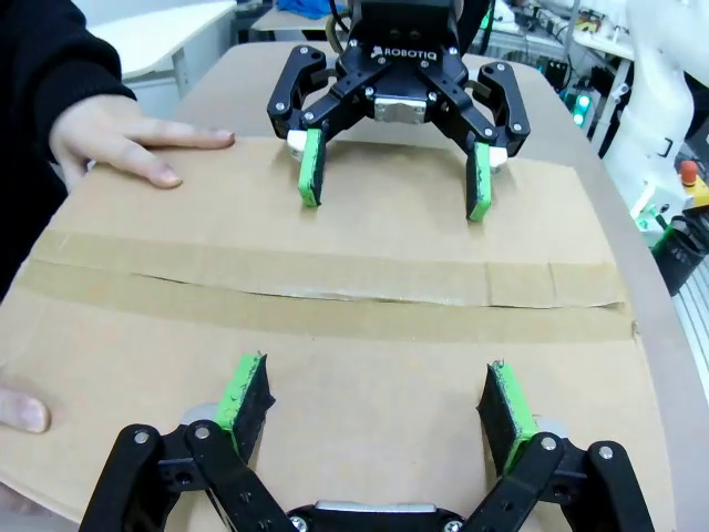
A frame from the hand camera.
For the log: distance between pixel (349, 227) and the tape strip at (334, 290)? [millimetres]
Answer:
41
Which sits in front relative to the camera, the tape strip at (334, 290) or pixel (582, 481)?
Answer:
pixel (582, 481)
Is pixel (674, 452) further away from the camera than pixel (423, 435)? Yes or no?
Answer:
yes
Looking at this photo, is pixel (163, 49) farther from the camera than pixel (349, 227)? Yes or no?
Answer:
yes
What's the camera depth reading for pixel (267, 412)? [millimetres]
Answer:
139
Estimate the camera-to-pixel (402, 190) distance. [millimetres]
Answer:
224
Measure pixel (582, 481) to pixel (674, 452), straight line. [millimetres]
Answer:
238
